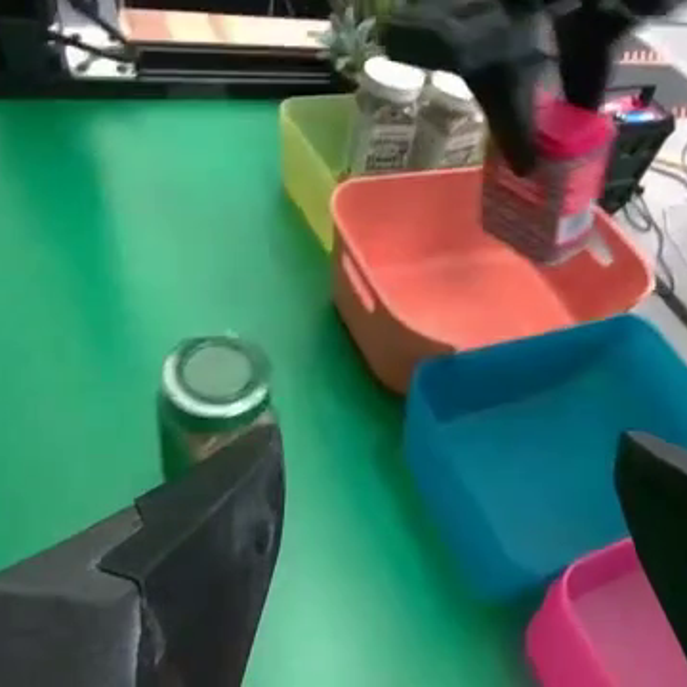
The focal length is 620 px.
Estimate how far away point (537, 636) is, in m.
0.304
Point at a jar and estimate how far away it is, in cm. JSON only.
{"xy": [388, 83], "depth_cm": 46.8}
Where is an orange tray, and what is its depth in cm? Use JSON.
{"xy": [439, 294], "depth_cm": 47.5}
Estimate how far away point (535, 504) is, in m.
0.374
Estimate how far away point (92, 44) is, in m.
0.550
